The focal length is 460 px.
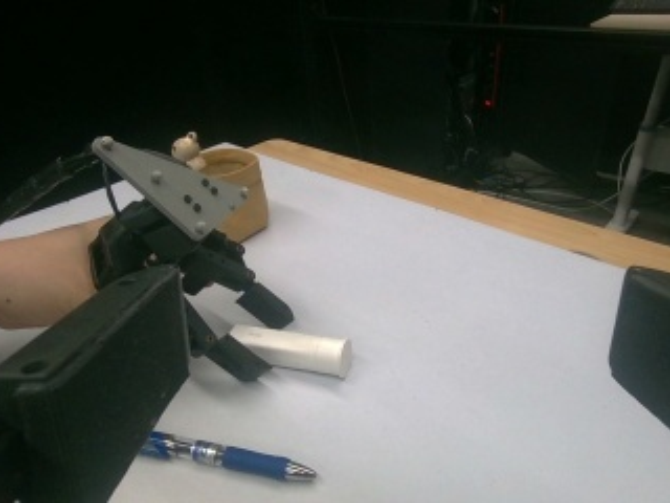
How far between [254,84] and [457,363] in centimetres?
112.3

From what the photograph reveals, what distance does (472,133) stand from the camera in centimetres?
197.2

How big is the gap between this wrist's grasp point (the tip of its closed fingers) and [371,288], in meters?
0.285

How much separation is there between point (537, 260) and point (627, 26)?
97.4 centimetres

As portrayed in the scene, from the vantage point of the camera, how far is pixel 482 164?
208.2 centimetres

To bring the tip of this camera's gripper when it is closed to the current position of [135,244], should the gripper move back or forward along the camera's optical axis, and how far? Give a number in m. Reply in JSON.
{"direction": "forward", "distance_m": 0.162}

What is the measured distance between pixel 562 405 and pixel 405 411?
0.098 metres

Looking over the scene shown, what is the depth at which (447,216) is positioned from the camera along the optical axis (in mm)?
490

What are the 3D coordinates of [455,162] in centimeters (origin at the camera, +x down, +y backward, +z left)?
(-37.4, -189.9, -50.7)

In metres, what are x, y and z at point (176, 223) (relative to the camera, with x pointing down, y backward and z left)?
(-0.015, -0.251, 0.086)

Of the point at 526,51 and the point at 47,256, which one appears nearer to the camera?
the point at 47,256

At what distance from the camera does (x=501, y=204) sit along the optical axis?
543mm

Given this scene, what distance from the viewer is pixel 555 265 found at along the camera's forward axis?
40.4 centimetres

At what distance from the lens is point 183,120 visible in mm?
1093

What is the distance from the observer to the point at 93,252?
0.283m

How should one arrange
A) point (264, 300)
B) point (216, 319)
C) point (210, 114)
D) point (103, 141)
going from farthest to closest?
point (210, 114), point (216, 319), point (264, 300), point (103, 141)

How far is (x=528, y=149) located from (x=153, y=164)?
2.024m

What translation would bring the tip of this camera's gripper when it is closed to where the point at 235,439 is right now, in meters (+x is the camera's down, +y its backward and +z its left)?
(0.108, -0.166, 0.072)

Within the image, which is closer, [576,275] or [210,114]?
[576,275]

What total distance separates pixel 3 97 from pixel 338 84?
995mm

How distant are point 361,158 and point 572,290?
1.430m

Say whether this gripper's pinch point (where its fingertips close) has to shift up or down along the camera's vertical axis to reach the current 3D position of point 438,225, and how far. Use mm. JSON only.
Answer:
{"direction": "up", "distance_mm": 34}

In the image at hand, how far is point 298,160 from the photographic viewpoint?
696 mm

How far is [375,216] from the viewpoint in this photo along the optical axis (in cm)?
50.3

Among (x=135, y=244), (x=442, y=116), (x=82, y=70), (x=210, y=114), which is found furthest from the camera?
(x=442, y=116)

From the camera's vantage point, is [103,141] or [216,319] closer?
[103,141]

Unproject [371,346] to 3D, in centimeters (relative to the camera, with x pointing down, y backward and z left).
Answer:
(7.0, -33.7, -2.7)
